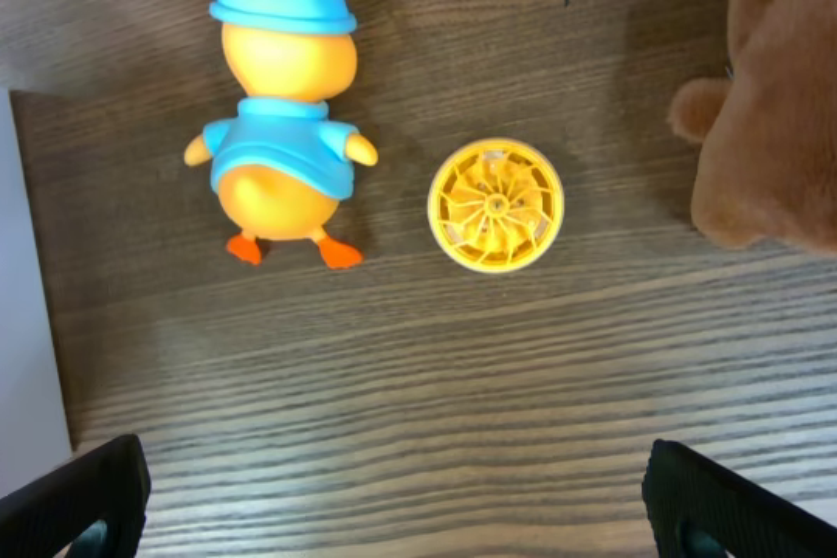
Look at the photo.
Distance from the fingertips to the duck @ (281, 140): 5 inches.
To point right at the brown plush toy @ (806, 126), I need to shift 5 inches right and 2 inches up.
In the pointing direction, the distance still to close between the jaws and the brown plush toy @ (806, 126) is 3 inches.
